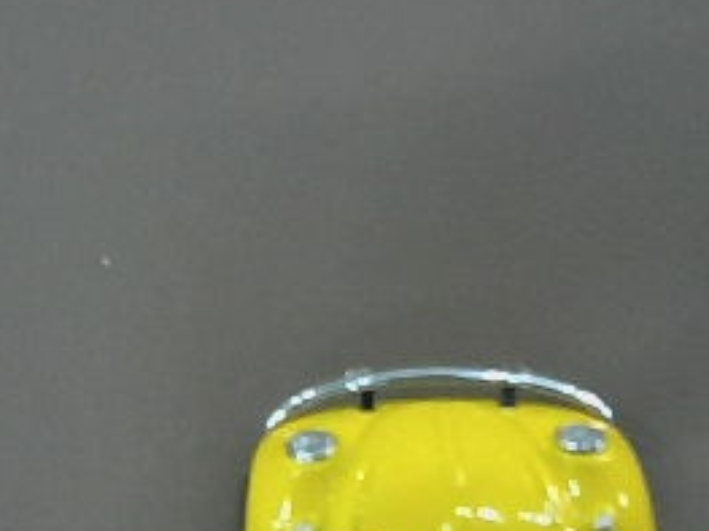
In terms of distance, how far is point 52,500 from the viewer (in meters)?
0.16

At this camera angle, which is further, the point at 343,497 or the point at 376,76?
the point at 376,76

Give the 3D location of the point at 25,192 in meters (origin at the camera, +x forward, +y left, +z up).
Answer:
(0.165, 0.043, 0.010)

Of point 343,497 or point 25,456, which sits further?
point 25,456

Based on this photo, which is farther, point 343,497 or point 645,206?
point 645,206

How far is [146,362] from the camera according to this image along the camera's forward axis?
0.17 metres

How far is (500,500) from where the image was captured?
13.0 cm

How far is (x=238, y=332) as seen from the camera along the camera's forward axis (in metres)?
0.17

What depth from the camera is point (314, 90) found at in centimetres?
16.9

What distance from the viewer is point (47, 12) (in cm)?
16.6

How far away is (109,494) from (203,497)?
1.2 cm

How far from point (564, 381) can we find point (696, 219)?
0.095 feet

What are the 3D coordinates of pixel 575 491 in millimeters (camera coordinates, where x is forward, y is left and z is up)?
(135, -24, -24)

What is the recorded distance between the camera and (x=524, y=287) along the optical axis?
0.557 feet

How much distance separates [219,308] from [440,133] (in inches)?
1.50

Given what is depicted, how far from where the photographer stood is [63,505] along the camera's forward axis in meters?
0.16

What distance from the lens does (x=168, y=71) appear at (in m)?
0.17

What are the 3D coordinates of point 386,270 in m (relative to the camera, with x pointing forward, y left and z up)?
(0.168, -0.004, -0.001)
